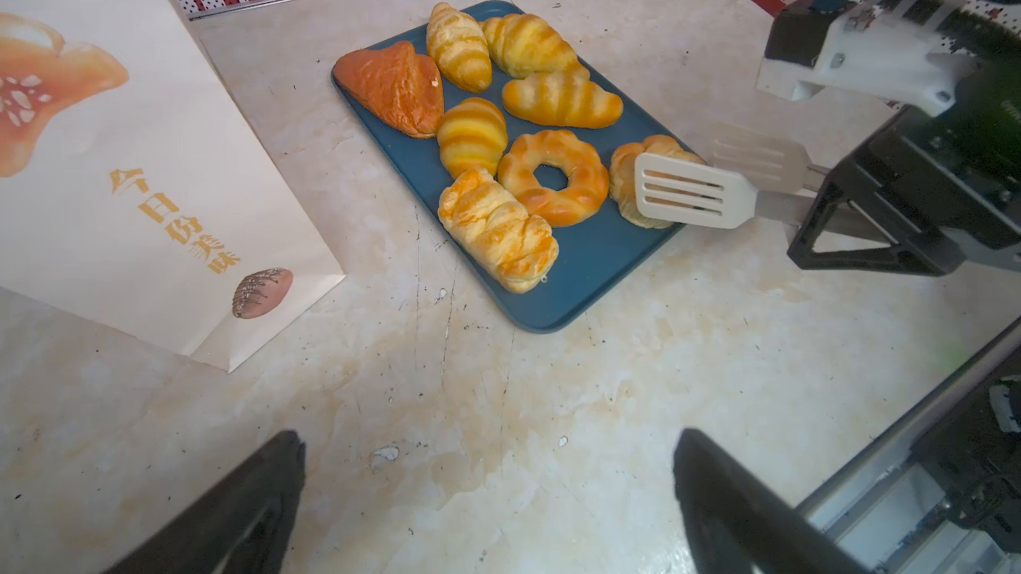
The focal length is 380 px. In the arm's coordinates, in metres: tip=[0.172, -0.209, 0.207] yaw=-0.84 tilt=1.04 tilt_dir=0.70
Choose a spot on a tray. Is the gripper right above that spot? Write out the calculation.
Tray: pixel (588, 259)
Where the gripper would land: (467, 484)
Gap right in the picture ≈ 0.107 m
Gap up in the picture ≈ 0.163 m
Picture right, in the arm's axes = (cos(yaw), sin(yaw)) = (cos(-0.84), sin(-0.84)) = (0.667, -0.745)
Picture up, in the arm's axes = (-sin(yaw), cos(yaw)) = (0.745, 0.667)
Move = gap right · picture right + gap up · picture up = 0.107 · (0.667, -0.745) + 0.163 · (0.745, 0.667) = (0.193, 0.029) m
New position = tip + move = (0.172, -0.209) + (0.193, 0.029) = (0.365, -0.180) m
Distance to move = √(0.193² + 0.029²) = 0.195 m
Lined up (within 0.02 m)? 0.195 ≥ 0.02, so no
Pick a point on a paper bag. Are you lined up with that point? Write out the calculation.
Paper bag: pixel (113, 148)
Where the gripper would land: (467, 484)
Gap right in the picture ≈ -0.152 m
Gap up in the picture ≈ 0.106 m
Picture right, in the arm's axes = (cos(yaw), sin(yaw)) = (cos(-0.84), sin(-0.84)) = (0.667, -0.745)
Picture up, in the arm's axes = (-sin(yaw), cos(yaw)) = (0.745, 0.667)
Move = gap right · picture right + gap up · picture up = -0.152 · (0.667, -0.745) + 0.106 · (0.745, 0.667) = (-0.022, 0.184) m
New position = tip + move = (0.172, -0.209) + (-0.022, 0.184) = (0.150, -0.025) m
Distance to move = √((-0.022)² + 0.184²) = 0.185 m
Lined up (within 0.02 m)? 0.185 ≥ 0.02, so no
